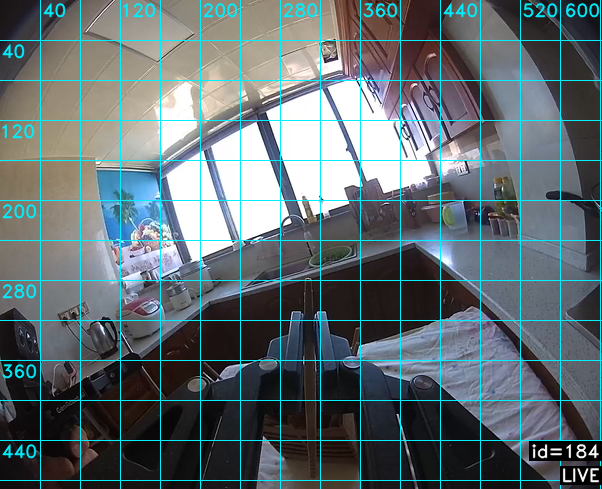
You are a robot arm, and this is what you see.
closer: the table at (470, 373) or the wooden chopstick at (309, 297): The wooden chopstick
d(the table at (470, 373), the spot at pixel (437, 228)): 3.8 feet
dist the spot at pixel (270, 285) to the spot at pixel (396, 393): 4.5 feet
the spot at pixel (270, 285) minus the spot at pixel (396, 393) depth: 4.4 feet
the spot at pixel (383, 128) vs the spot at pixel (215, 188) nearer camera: The spot at pixel (383, 128)
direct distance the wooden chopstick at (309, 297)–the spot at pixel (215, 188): 7.5 feet
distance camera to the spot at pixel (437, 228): 4.2 feet
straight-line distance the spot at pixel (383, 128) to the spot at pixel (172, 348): 7.5 feet
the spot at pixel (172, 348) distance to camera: 3.6 feet
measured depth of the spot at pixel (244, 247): 6.6 feet
